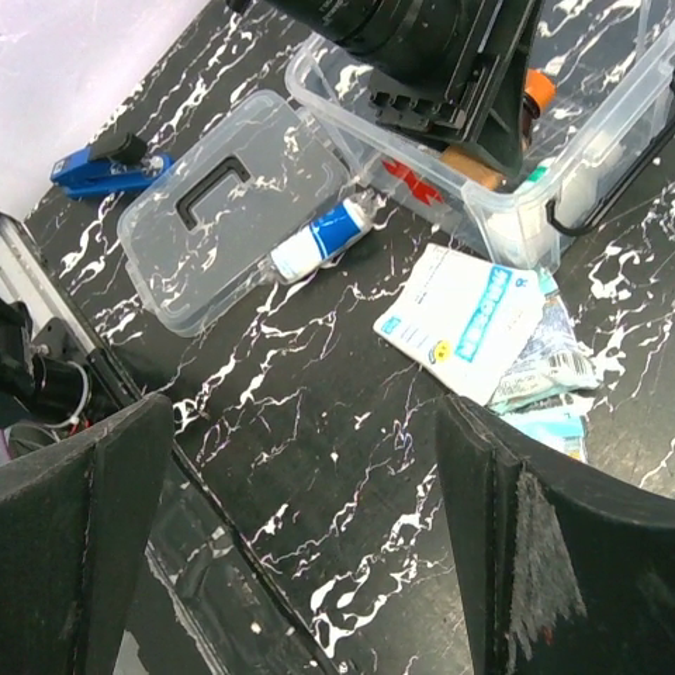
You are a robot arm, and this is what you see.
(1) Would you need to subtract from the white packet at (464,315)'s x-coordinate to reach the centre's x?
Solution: Yes
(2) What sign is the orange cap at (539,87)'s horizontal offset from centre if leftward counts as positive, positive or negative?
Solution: Negative
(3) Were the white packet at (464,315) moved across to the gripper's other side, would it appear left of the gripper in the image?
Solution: Yes
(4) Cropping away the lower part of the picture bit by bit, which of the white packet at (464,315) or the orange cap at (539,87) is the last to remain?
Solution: The orange cap
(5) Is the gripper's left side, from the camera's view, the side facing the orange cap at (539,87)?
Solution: No
